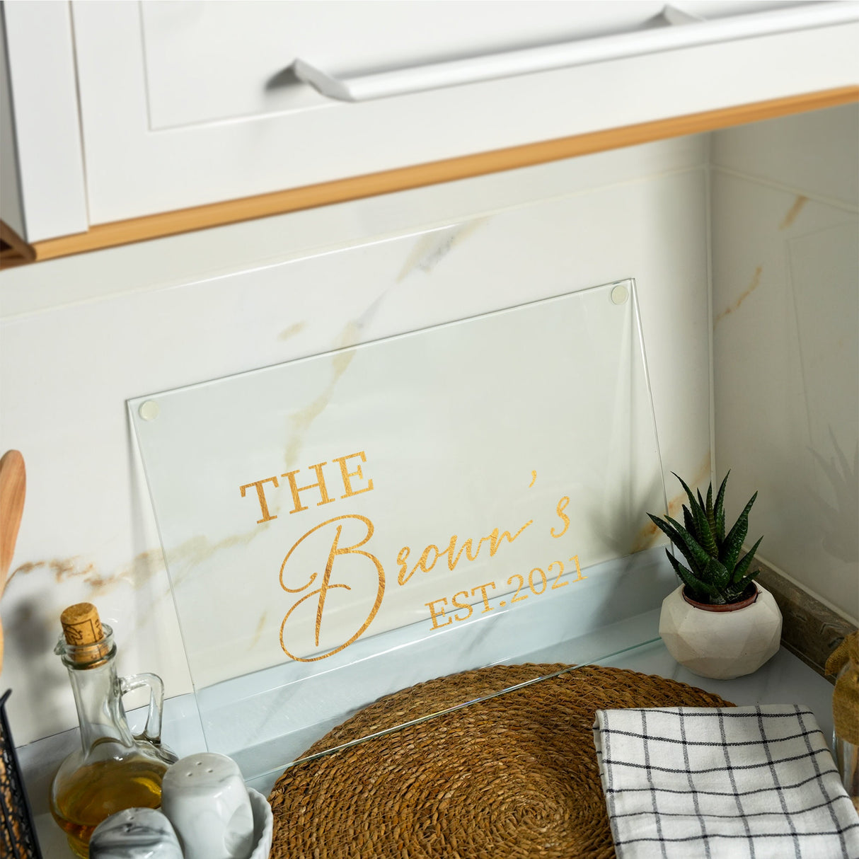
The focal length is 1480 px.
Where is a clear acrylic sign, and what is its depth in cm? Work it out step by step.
Position in the image: (400, 482)
Endpoints: (168, 556), (649, 401)
Size in pixels = √((649 - 168)² + (556 - 401)²) = 505 px
Physical size ≈ 37.3 cm
Distance from the camera = focal length · physical size / size in pixels = 1480 · 37.3 / 505 = 109.3 cm
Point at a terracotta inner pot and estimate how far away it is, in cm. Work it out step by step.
Position in the image: (727, 606)
Endpoints: (686, 601), (757, 598)
Size in pixels = √((757 - 686)² + (601 - 598)²) = 71 px
Physical size ≈ 5.3 cm
Distance from the camera = focal length · physical size / size in pixels = 1480 · 5.3 / 71 = 110.5 cm
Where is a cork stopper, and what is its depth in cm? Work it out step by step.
Position in the image: (83, 635)
Endpoints: (76, 603), (90, 666)
Size in pixels = √((90 - 76)² + (666 - 603)²) = 65 px
Physical size ≈ 4.2 cm
Distance from the camera = focal length · physical size / size in pixels = 1480 · 4.2 / 65 = 95.6 cm
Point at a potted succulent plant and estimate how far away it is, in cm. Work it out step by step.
Position in the image: (717, 593)
Endpoints: (681, 477), (730, 677)
Size in pixels = √((730 - 681)² + (677 - 477)²) = 206 px
Physical size ≈ 15.4 cm
Distance from the camera = focal length · physical size / size in pixels = 1480 · 15.4 / 206 = 110.6 cm
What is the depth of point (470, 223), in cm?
106.6
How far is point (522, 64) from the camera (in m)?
0.77
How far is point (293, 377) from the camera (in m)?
1.05
